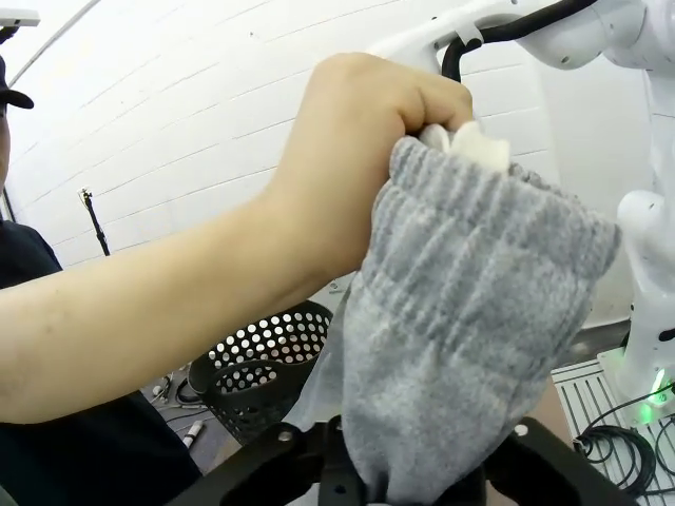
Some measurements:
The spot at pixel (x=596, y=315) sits 1.688 m from the camera.
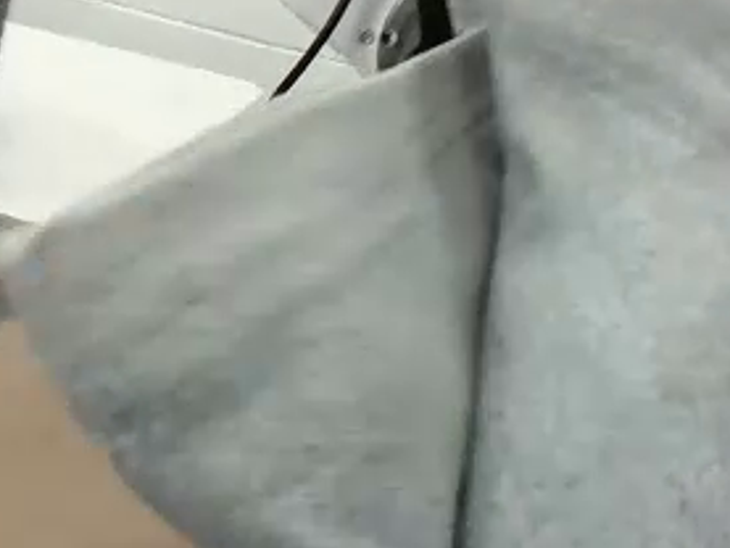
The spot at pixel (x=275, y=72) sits 1.713 m from the camera.
